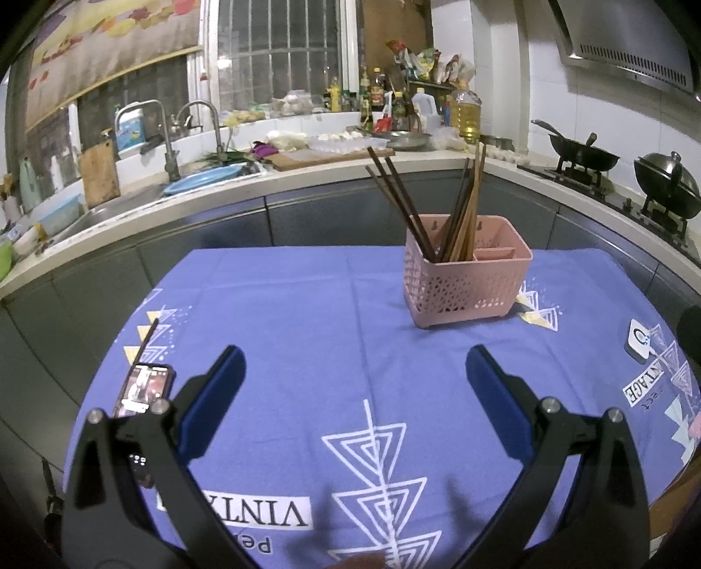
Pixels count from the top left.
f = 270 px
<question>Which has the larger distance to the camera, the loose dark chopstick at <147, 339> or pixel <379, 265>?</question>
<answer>pixel <379, 265></answer>
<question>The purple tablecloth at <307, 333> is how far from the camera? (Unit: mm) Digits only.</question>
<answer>347</answer>
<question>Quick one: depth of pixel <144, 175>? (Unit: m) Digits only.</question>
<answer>0.815</answer>
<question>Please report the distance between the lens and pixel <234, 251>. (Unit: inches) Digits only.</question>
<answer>21.4</answer>
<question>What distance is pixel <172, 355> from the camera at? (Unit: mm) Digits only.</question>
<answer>301</answer>
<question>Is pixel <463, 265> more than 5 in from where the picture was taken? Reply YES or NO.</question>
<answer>YES</answer>
